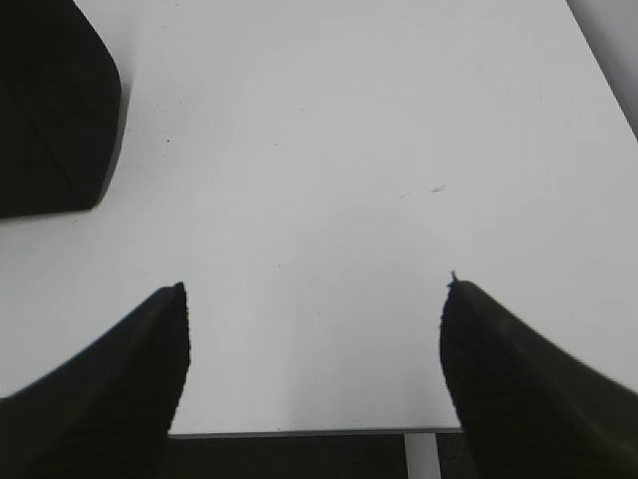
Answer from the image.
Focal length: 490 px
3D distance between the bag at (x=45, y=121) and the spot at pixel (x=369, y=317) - 25.9 centimeters
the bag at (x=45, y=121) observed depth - 33.7 centimeters
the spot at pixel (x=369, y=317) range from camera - 33.3 centimeters
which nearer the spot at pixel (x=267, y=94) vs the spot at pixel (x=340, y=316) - the spot at pixel (x=340, y=316)
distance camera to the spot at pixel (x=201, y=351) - 32.5 centimeters
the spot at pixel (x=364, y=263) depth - 35.6 centimeters
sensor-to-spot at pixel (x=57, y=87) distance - 35.3 centimeters
